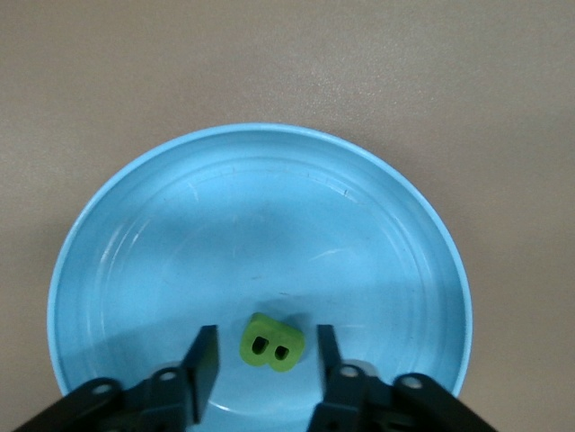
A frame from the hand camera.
**Question:** Give me the range from the camera to pixel <164, 233>. Tell me briefly.
**Answer:** That's 0.174 meters.

**Question:** So how far away from us is pixel <21, 166> in this picture? Tell me briefly.
**Answer:** 0.172 meters.

**Question:** What's the distance from my viewpoint to pixel <155, 112>? Tell me briefly.
**Answer:** Around 0.168 meters.

**Question:** How far would I have to move to get from pixel <418, 186> to pixel <141, 199> in a straight line? Tell me briefly.
**Answer:** About 0.137 meters, straight-line.

**Question:** How much distance separates the camera from pixel <223, 40>? Tell me briefly.
**Answer:** The camera is 0.163 meters from pixel <223, 40>.

**Question:** Tell me the distance from the viewpoint to pixel <141, 199>. Tell me briefly.
**Answer:** 0.168 meters, roughly.

**Question:** Estimate how far from the lens pixel <335, 190> is. Tell me briefly.
**Answer:** Estimated at 0.166 meters.

